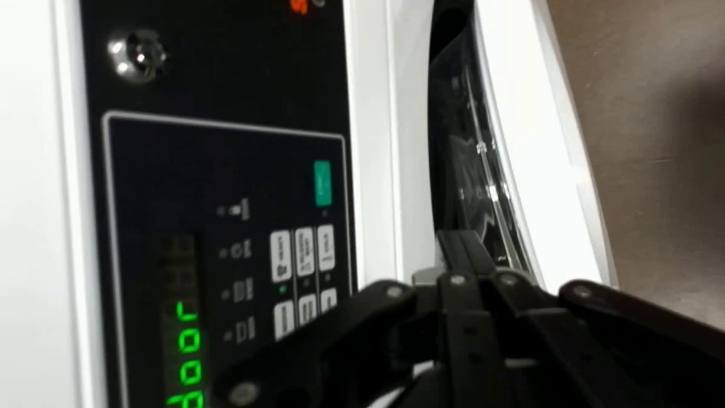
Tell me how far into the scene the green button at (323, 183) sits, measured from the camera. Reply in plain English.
Depth: 9.3 inches.
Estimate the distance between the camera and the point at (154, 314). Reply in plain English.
It's 6.6 inches away.
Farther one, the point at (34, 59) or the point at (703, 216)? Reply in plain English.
Looks like the point at (703, 216).
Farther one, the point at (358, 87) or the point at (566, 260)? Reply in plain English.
The point at (566, 260) is further.
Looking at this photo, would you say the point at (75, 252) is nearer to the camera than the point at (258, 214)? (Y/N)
Y
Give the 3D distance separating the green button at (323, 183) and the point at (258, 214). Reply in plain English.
Just about 1.8 inches.
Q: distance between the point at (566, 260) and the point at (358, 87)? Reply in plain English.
My estimate is 7.6 inches.
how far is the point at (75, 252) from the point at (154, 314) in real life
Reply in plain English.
Looks like 1.4 inches.
